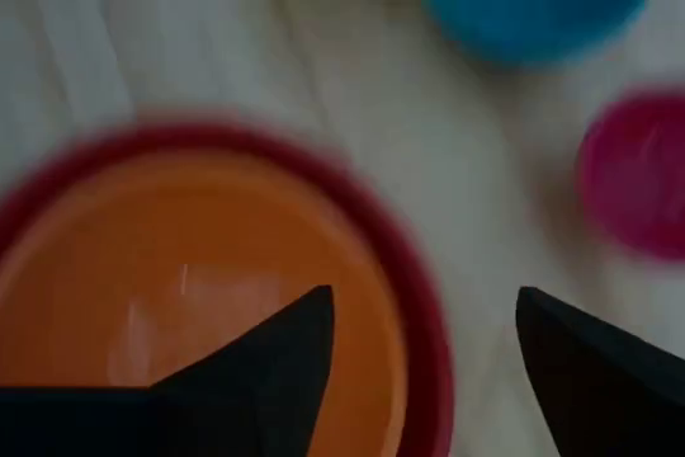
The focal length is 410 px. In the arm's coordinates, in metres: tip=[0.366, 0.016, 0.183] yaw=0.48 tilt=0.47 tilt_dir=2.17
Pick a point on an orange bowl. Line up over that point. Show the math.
Orange bowl: pixel (192, 305)
Going straight down, the gripper lands at: (414, 288)
Error right in the picture ≈ -0.133 m
Error up in the picture ≈ -0.013 m
Picture right, in the arm's axes = (cos(yaw), sin(yaw)) = (cos(0.48), sin(0.48)) = (0.887, 0.462)
Picture up, in the arm's axes = (-sin(yaw), cos(yaw)) = (-0.462, 0.887)
Move = error right * picture right + error up * picture up = -0.133 * (0.887, 0.462) + (-0.013) * (-0.462, 0.887) = (-0.112, -0.073) m
Target = tip + move = (0.366, 0.016) + (-0.112, -0.073) = (0.254, -0.057) m
Length of the move = sqrt((-0.112)^2 + (-0.073)^2) = 0.134 m
Lined up before the move (within 0.02 m)? 0.134 >= 0.02, so no
